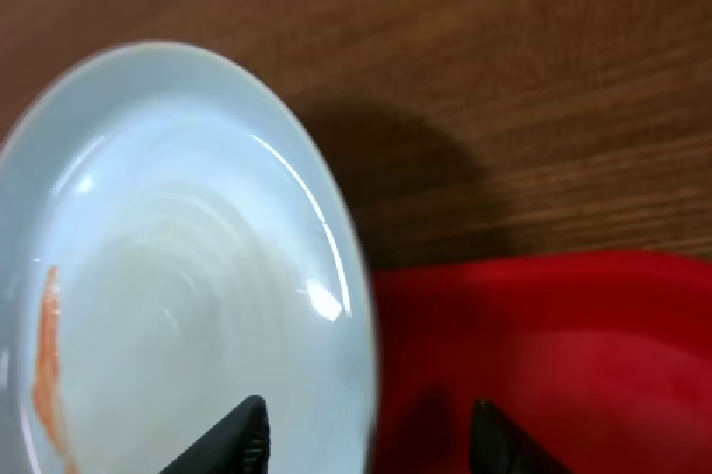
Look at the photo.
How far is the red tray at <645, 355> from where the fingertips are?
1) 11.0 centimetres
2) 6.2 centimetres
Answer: 2
